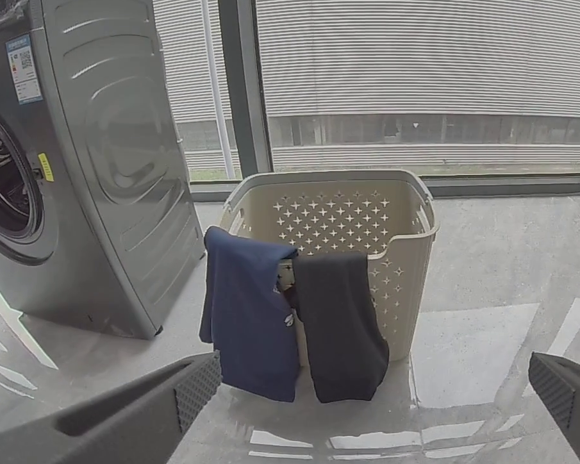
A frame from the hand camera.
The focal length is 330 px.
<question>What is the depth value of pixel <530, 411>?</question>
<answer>I'd say 51.3 centimetres.</answer>
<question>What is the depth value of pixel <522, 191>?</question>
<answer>I'd say 114.6 centimetres.</answer>
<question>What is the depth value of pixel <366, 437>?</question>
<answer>I'd say 57.0 centimetres.</answer>
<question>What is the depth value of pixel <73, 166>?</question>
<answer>I'd say 56.8 centimetres.</answer>
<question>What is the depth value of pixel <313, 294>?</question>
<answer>I'd say 52.6 centimetres.</answer>
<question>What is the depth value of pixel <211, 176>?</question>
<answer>I'd say 143.4 centimetres.</answer>
